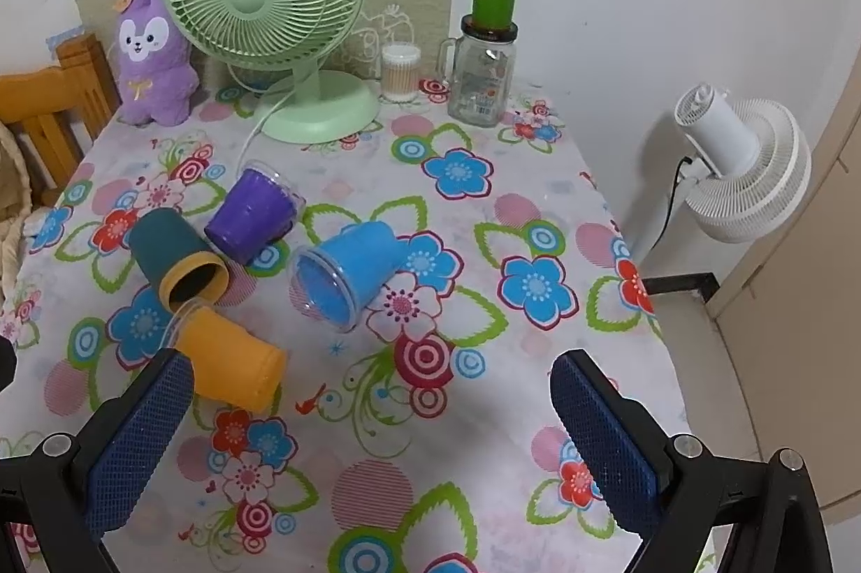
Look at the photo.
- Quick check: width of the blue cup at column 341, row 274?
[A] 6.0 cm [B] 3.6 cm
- [A]
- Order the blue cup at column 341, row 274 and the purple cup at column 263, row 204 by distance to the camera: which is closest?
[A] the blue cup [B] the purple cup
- [A]
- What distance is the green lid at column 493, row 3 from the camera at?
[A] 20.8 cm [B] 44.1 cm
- [B]
